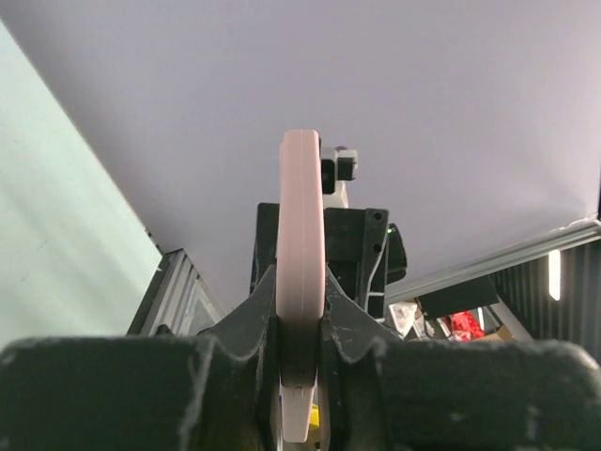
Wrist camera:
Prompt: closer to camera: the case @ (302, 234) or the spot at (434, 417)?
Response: Closer: the spot at (434, 417)

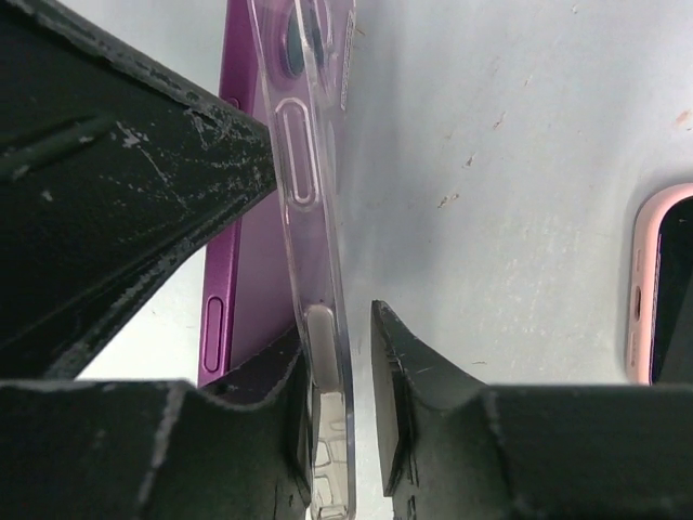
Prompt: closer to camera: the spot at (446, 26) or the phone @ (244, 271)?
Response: Closer: the phone @ (244, 271)

